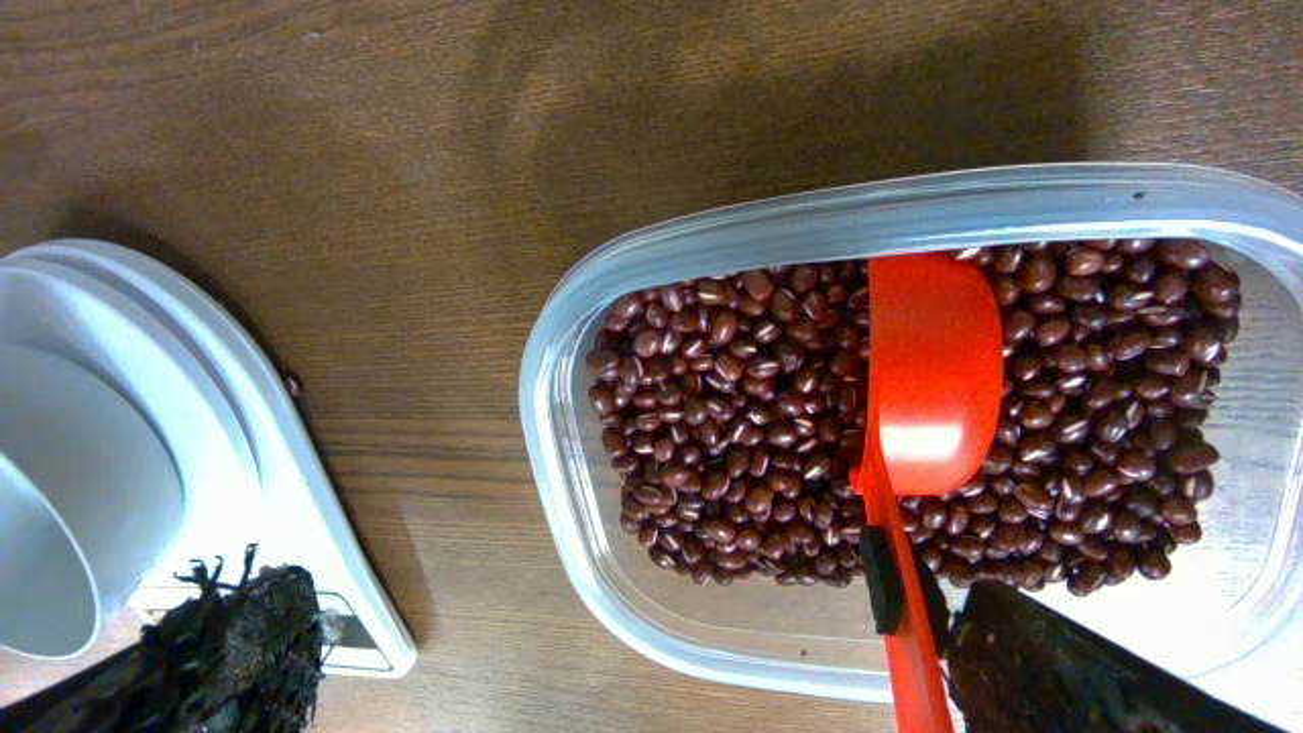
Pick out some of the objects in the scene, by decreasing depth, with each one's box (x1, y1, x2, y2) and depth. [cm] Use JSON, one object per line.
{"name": "white kitchen scale", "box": [0, 240, 415, 678], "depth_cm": 24.5}
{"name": "white cup", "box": [0, 346, 185, 658], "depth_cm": 21.2}
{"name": "clear plastic container", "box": [519, 165, 1303, 727], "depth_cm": 17.4}

